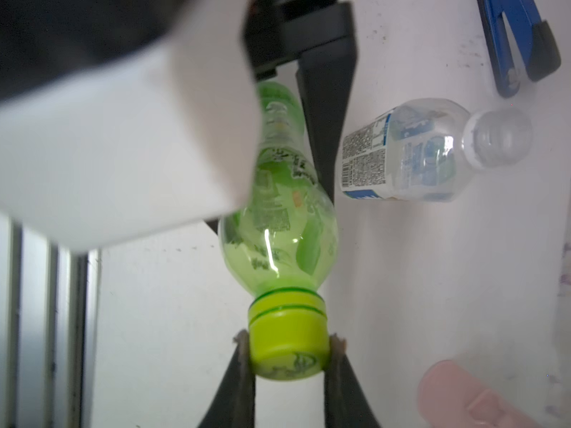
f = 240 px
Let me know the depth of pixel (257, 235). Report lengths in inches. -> Approximately 3.8 inches.
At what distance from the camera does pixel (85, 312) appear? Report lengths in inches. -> Approximately 9.8 inches.
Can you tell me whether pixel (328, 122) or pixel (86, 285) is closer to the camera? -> Pixel (328, 122).
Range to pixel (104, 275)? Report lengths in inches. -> Approximately 9.8 inches.
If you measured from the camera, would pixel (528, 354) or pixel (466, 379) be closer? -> Pixel (466, 379).
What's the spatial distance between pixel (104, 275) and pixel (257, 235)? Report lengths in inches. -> Approximately 9.3 inches.
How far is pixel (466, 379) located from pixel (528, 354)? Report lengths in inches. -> Approximately 7.5 inches.
